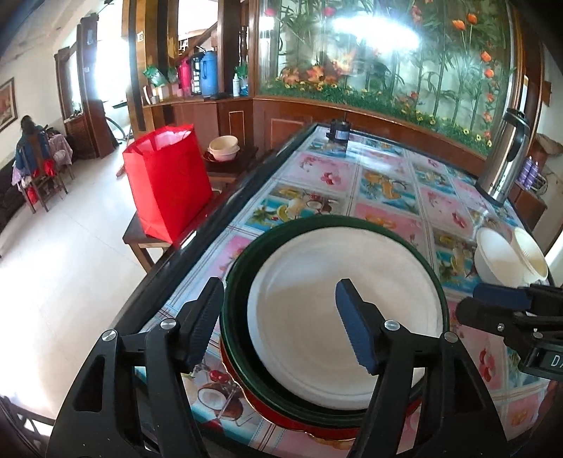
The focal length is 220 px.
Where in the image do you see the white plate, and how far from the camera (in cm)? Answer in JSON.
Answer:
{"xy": [311, 299], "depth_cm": 16.2}

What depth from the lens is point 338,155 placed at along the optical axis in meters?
0.485

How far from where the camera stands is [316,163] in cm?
44.5

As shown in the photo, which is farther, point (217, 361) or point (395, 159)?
point (395, 159)

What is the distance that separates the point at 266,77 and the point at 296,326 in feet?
4.866

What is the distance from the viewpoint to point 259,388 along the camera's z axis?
9.7cm

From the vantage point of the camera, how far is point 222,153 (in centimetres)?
95.0

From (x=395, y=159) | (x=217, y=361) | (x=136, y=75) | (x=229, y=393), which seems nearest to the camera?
(x=229, y=393)

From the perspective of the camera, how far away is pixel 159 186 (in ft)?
1.611

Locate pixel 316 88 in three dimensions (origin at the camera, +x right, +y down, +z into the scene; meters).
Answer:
(0.230, -0.869, 1.116)

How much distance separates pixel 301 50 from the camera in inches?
38.95

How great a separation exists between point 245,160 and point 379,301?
0.986 metres

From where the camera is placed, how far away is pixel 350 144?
549 mm

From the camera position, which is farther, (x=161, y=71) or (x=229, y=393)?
(x=161, y=71)

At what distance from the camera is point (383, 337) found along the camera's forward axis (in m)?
0.069

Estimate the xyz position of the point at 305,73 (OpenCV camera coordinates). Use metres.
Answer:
(0.163, -0.966, 1.072)

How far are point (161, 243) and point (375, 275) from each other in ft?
2.127

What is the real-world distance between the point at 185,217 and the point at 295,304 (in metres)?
0.549

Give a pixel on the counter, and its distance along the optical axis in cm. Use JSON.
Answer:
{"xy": [384, 187], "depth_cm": 39.1}
